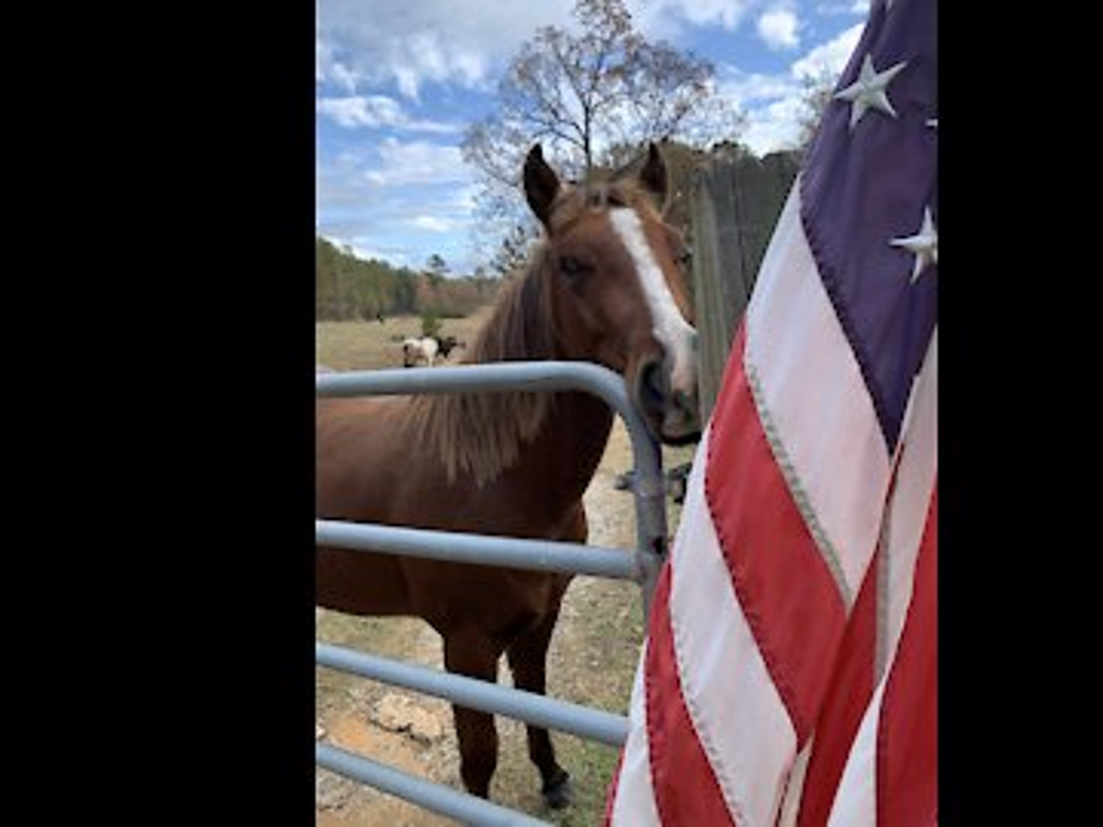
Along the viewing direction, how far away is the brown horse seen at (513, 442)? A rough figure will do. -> About 112 in
